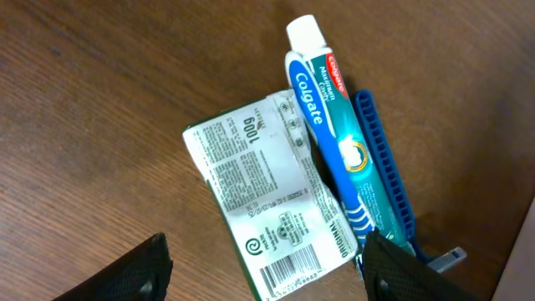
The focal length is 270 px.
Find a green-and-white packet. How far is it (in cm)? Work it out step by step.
Position in the image: (249, 145)
Edge pixels: (236, 110), (309, 282)
Span in pixels = sqrt((309 - 236)^2 + (282 - 110)^2) = 187 px
True span ≈ 8.3 cm
Distance from the camera = focal length * true span / span in pixels = 270 * 8.3 / 187 = 12.0 cm
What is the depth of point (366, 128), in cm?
15.4
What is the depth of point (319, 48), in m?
0.141
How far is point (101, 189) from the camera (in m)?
0.131
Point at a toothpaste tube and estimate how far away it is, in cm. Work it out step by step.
Position in the image: (307, 41)
Edge pixels: (293, 21), (373, 221)
Span in pixels = sqrt((373 - 293)^2 + (221 - 21)^2) = 215 px
True span ≈ 11.3 cm
Distance from the camera = focal length * true span / span in pixels = 270 * 11.3 / 215 = 14.2 cm
